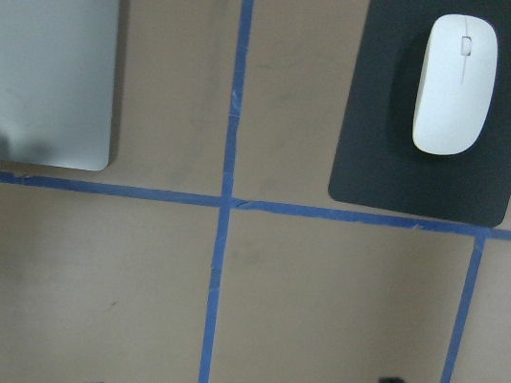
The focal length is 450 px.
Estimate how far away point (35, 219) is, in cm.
40.8
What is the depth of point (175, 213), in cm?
40.6
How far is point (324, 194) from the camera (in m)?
0.402
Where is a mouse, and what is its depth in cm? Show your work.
Position in the image: (460, 57)
Edge pixels: (420, 79), (492, 92)
Size in the image = sqrt((492 - 420)**2 + (92 - 79)**2) = 73 px
True size ~ 6.1 cm
Depth = focal length * true size / size in the image = 450 * 6.1 / 73 = 37.6 cm
